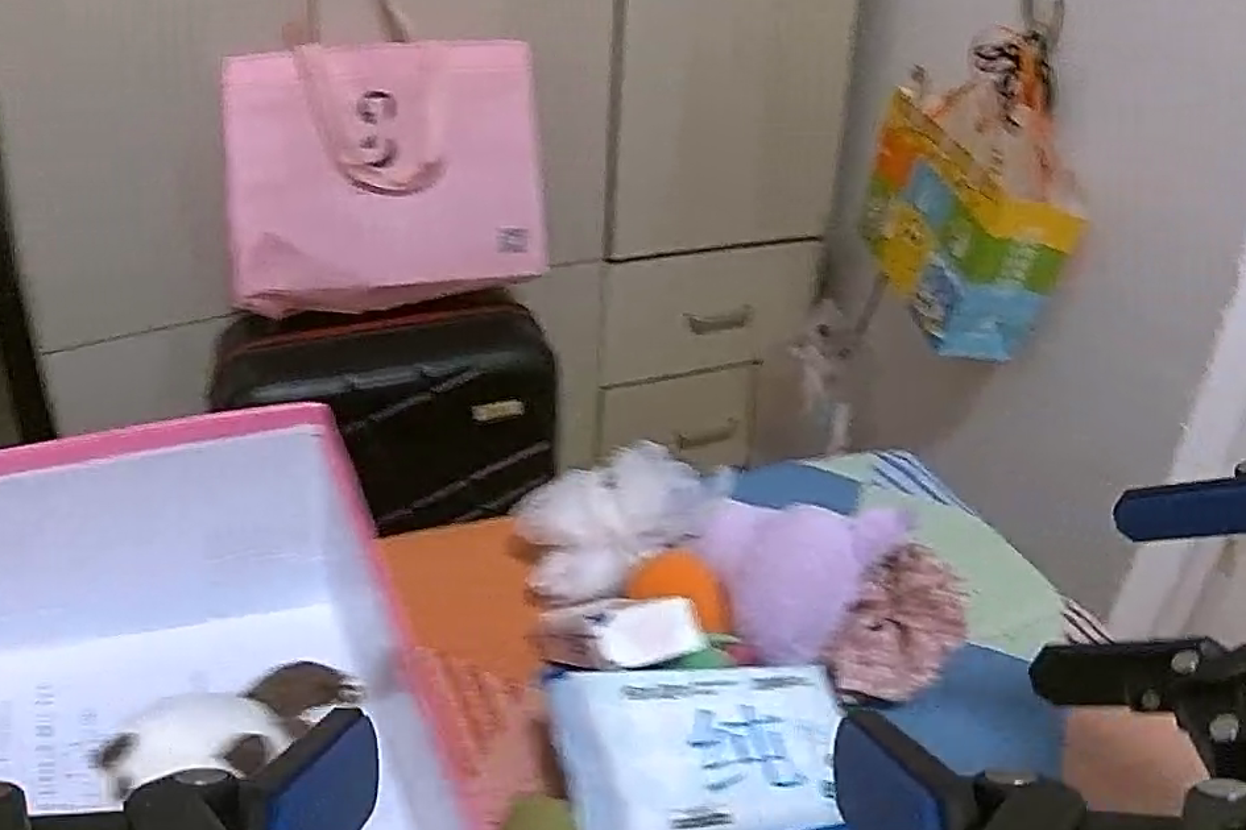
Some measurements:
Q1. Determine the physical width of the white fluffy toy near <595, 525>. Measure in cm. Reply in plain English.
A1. The real width of the white fluffy toy near <595, 525> is roughly 5 cm.

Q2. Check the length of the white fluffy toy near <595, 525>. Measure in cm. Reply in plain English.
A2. A ruler laid along the white fluffy toy near <595, 525> would read about 9 cm.

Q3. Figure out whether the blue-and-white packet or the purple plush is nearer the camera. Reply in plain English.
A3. In the comparison between the purple plush and the blue-and-white packet, the closer to the camera is the blue-and-white packet.

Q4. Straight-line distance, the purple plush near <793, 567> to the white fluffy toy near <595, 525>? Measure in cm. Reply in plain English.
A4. The segment joining the purple plush near <793, 567> and the white fluffy toy near <595, 525> has a length of 9 cm.

